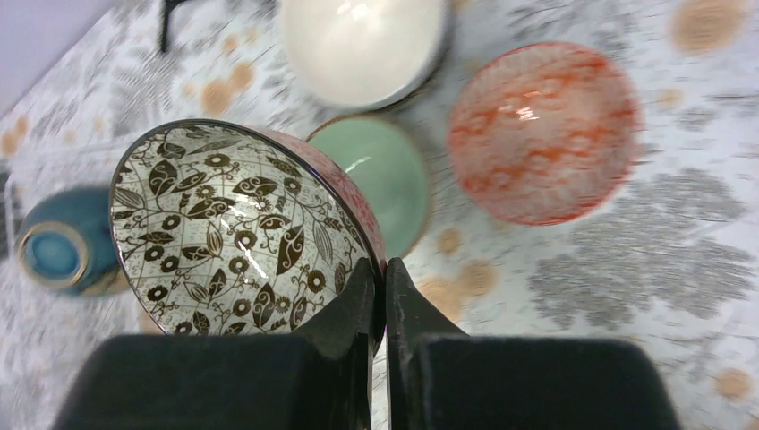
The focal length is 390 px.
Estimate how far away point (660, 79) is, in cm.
27.2
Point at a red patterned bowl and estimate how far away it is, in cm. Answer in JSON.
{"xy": [544, 114], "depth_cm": 29.1}
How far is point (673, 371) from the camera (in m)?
0.280
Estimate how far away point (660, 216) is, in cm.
27.7
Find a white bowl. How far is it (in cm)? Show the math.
Position in the image: (362, 44)
Endpoints: (287, 55), (439, 55)
Span in pixels = 439 − 287 = 152 px
Physical span ≈ 10.6 cm
Distance from the camera = focal length × physical span / span in pixels = 390 × 10.6 / 152 = 27.2 cm
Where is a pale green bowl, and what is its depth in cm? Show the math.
Position in the image: (372, 150)
Endpoints: (344, 116), (423, 230)
Span in pixels = √((423 − 344)² + (230 − 116)²) = 139 px
Physical span ≈ 10.5 cm
Distance from the camera = focal length × physical span / span in pixels = 390 × 10.5 / 139 = 29.5 cm
